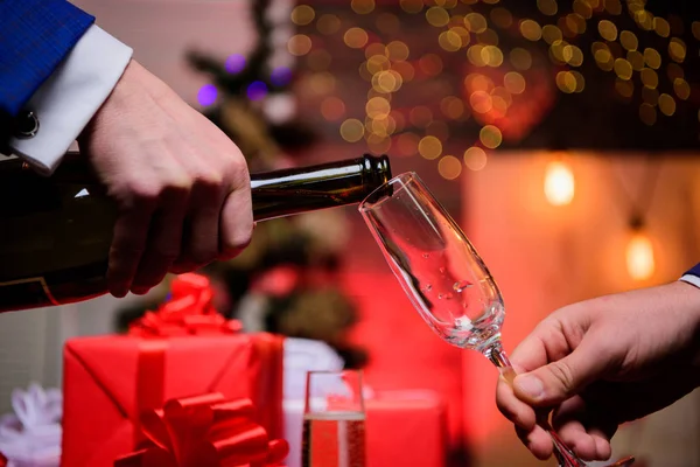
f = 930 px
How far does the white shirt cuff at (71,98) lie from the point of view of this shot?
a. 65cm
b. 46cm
b
